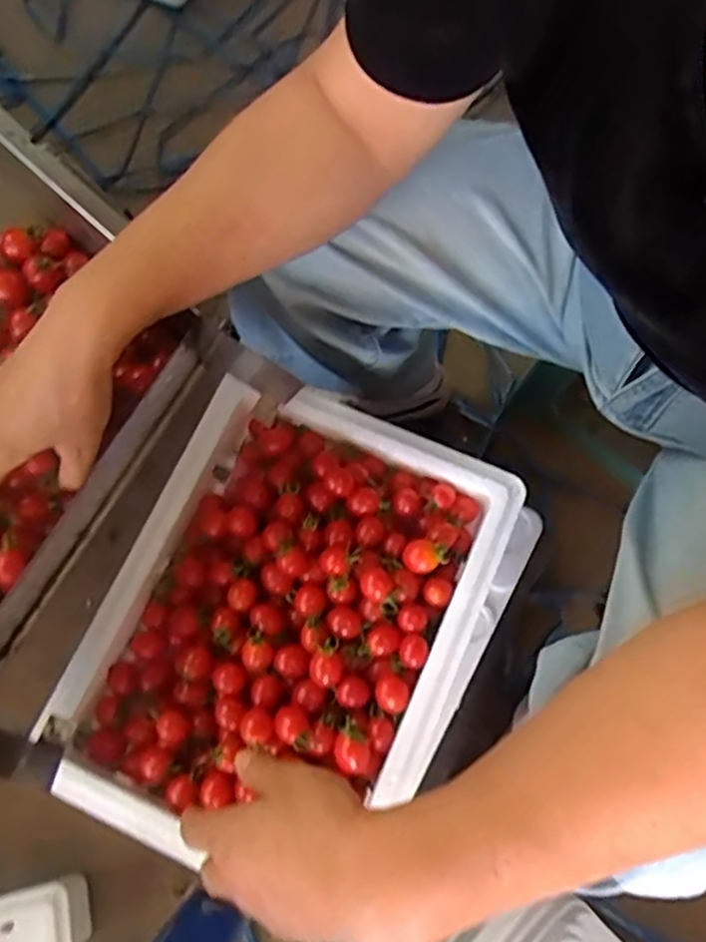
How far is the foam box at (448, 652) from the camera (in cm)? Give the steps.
Edge pixels: (398, 427), (170, 858)
Physical span ≈ 37.6 cm
Apparent span = √((398 − 170)² + (858 − 427)²) = 488 px
Focal length ≈ 680 px
Distance from the camera = focal length × physical span ÷ apparent span = 680 × 37.6 ÷ 488 = 52.4 cm
